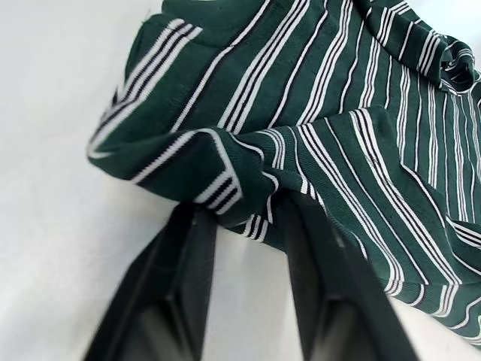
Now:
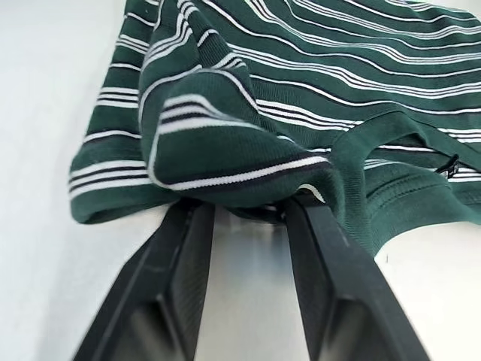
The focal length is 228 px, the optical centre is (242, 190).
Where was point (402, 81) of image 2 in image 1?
out of view
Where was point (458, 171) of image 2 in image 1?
out of view
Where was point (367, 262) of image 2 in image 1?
on the gripper
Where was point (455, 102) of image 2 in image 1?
out of view
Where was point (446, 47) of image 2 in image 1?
out of view
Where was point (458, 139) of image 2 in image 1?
out of view
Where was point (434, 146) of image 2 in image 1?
out of view
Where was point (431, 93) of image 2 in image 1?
out of view
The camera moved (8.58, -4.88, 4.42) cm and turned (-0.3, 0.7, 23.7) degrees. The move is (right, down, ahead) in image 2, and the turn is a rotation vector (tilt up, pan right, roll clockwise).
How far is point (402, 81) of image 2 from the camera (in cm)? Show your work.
In image 1: out of view, so can't triangulate
Depth by eye ≈ 16.9 cm
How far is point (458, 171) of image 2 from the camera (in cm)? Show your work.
In image 1: out of view, so can't triangulate
Depth by eye ≈ 13.7 cm
